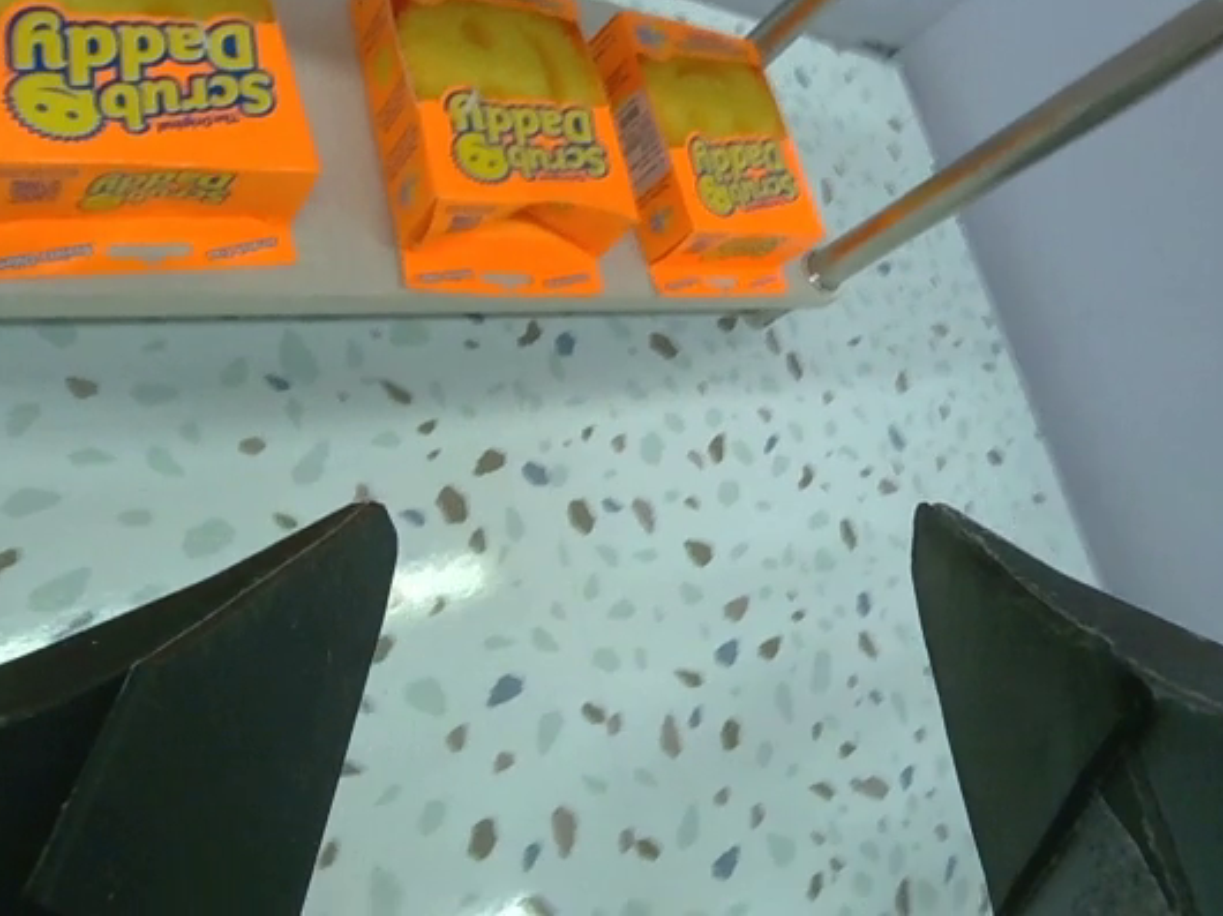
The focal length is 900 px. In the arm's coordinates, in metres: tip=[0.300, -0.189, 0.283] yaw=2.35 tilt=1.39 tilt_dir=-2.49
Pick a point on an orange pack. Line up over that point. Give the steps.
Orange pack: at (132, 125)
Spot straight below the gripper: (244, 717)
Gap right in the image: about -0.096 m
Gap up in the image: about 0.161 m
Image right, in the arm's axes = (cos(yaw), sin(yaw)) = (cos(2.35), sin(2.35)) = (-0.703, 0.711)
Image up, in the arm's axes = (-sin(yaw), cos(yaw)) = (-0.711, -0.703)
Move = gap right * image right + gap up * image up = -0.096 * (-0.703, 0.711) + 0.161 * (-0.711, -0.703) = (-0.047, -0.181) m
Target = tip + move = (0.300, -0.189) + (-0.047, -0.181) = (0.253, -0.370) m
Length of the move = sqrt((-0.047)^2 + (-0.181)^2) = 0.187 m
Lined up already (within 0.02 m)? 0.187 >= 0.02, so no
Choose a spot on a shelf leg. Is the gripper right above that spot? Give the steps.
Shelf leg: at (1208, 26)
Spot straight below the gripper: (244, 717)
Gap right in the image: about 0.255 m
Gap up in the image: about 0.265 m
Image right, in the arm's axes = (cos(yaw), sin(yaw)) = (cos(2.35), sin(2.35)) = (-0.703, 0.711)
Image up, in the arm's axes = (-sin(yaw), cos(yaw)) = (-0.711, -0.703)
Move = gap right * image right + gap up * image up = 0.255 * (-0.703, 0.711) + 0.265 * (-0.711, -0.703) = (-0.368, -0.005) m
Target = tip + move = (0.300, -0.189) + (-0.368, -0.005) = (-0.068, -0.194) m
Length of the move = sqrt((-0.368)^2 + (-0.005)^2) = 0.368 m
Lined up (within 0.02 m)? 0.368 >= 0.02, so no
